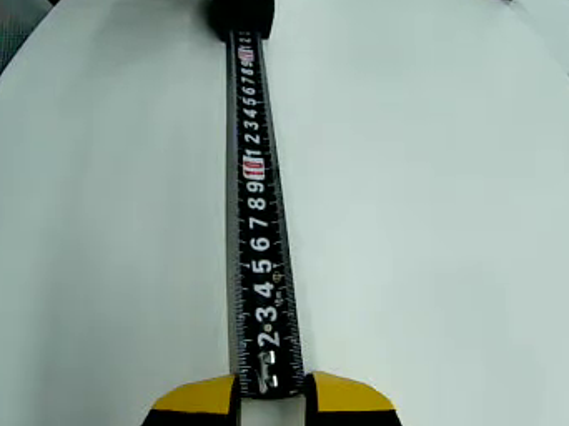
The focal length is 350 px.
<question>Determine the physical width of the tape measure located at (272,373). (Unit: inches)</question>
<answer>~1.0 in.</answer>
